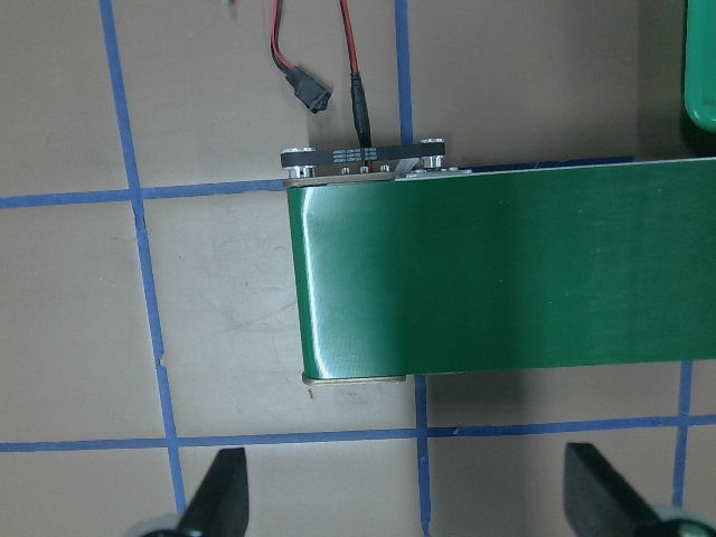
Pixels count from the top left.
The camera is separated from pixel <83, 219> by 0.461 metres.
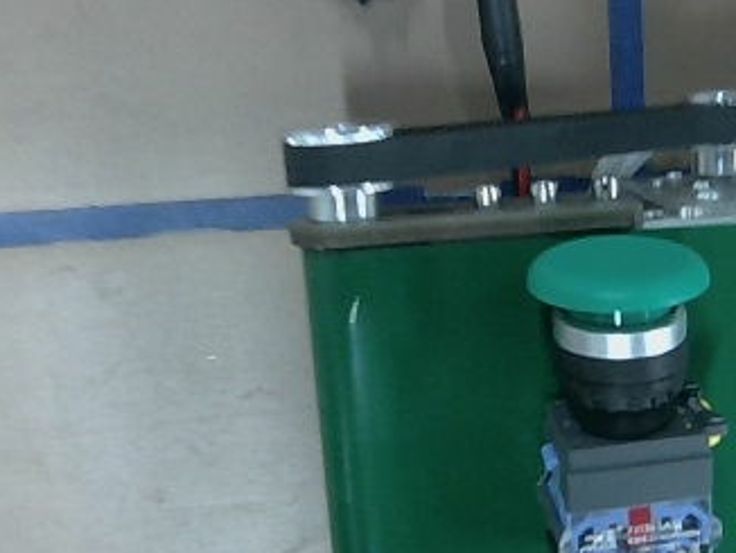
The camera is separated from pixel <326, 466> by 0.259 metres.
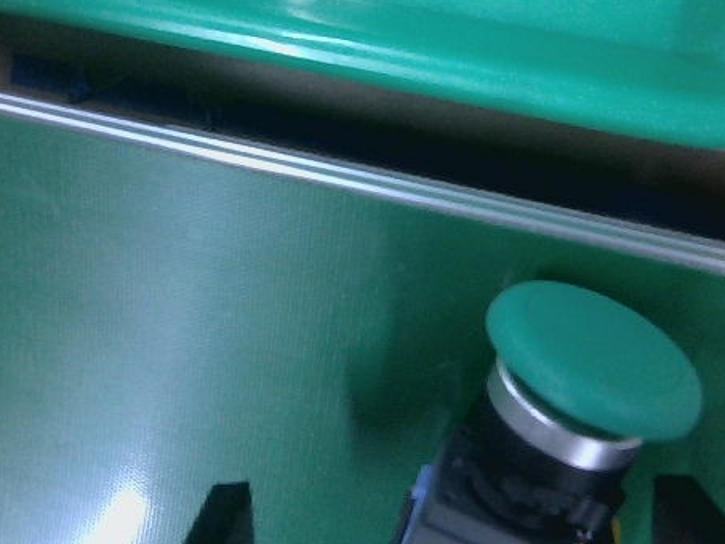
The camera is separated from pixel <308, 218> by 0.156 metres.
